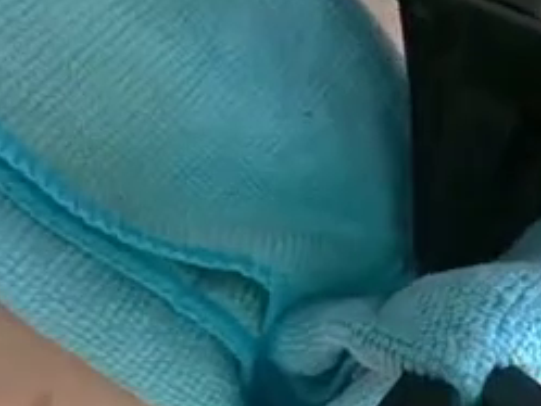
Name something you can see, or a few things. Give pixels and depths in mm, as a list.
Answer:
- towel [446, 331]: 98 mm

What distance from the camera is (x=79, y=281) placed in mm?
136

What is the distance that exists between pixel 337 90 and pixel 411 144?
2.1cm

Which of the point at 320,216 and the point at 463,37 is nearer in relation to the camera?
the point at 463,37

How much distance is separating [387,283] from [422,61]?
52 mm

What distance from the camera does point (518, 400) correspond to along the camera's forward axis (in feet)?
0.261

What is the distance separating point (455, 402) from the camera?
0.081 meters

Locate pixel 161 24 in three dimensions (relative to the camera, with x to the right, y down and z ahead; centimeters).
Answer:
(-2.0, -3.4, 14.7)

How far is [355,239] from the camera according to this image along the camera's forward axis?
6.47 inches

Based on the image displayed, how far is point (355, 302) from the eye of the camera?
0.150 meters

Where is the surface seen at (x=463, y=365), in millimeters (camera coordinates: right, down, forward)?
(26, 22, 91)

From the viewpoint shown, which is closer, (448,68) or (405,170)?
(448,68)

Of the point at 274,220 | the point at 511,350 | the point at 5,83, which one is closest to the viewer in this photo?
the point at 511,350

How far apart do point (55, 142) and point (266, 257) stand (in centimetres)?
4.5

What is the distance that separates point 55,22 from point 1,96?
0.017 meters

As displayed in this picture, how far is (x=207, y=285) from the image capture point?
0.147 meters

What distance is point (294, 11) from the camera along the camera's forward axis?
0.160 meters

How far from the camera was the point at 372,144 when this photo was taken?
168 millimetres
